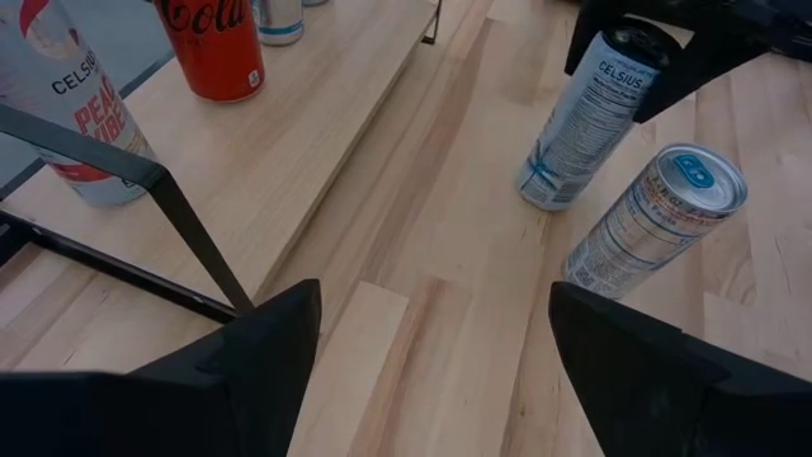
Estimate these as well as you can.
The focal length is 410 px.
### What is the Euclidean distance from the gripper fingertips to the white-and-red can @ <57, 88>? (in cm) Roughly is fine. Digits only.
24

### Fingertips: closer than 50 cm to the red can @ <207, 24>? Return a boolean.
true

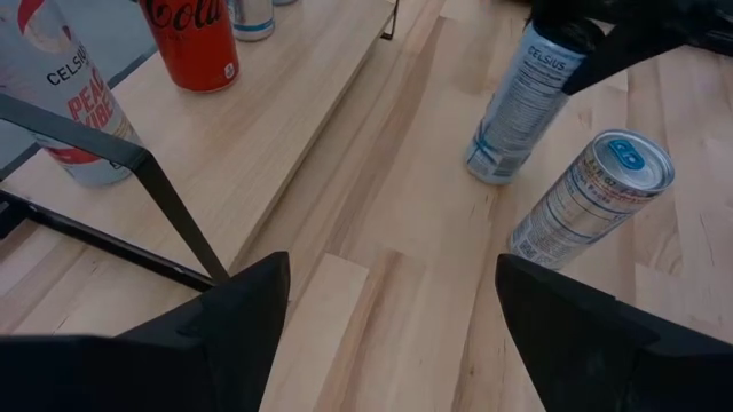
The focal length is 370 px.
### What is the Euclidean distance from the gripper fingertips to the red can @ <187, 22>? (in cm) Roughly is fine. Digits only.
29

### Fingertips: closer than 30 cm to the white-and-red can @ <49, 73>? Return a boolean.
true

